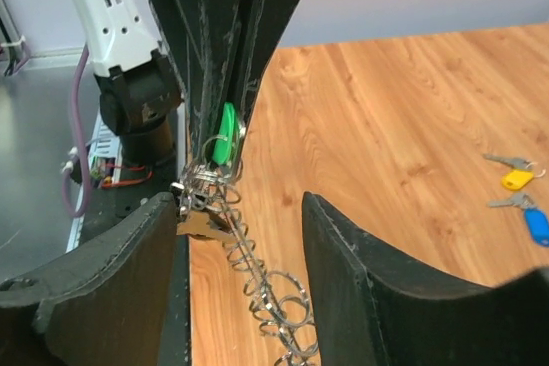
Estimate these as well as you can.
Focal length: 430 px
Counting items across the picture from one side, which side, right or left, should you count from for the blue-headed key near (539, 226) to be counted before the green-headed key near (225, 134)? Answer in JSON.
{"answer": "right"}
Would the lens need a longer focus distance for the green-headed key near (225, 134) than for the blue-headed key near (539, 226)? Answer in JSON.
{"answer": "no"}
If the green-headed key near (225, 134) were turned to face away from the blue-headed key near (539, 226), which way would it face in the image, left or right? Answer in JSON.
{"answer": "left"}
